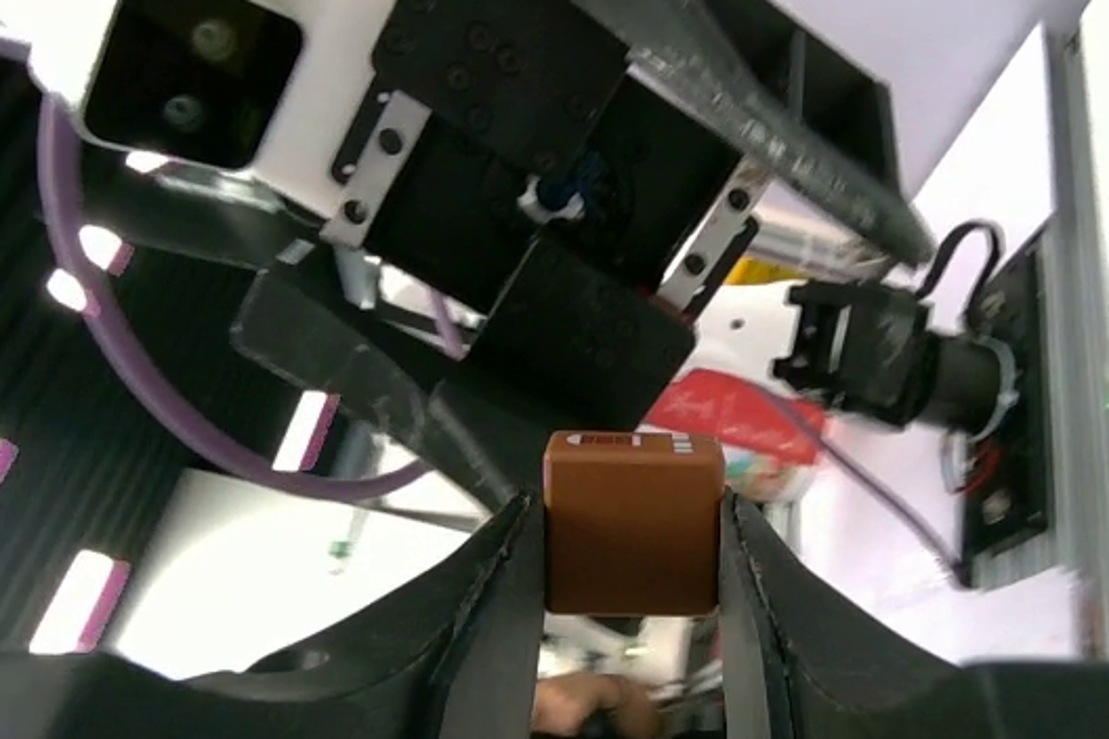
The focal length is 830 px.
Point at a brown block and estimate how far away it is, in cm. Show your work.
Location: (633, 498)
Edge pixels: (634, 433), (634, 614)
Size in the image = 614 - 433 = 181 px
Real size ~ 3.1 cm
Distance = focal length * real size / size in the image = 830 * 3.1 / 181 = 14.2 cm
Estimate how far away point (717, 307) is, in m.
0.515
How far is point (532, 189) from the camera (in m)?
0.210
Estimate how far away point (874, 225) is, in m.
0.130
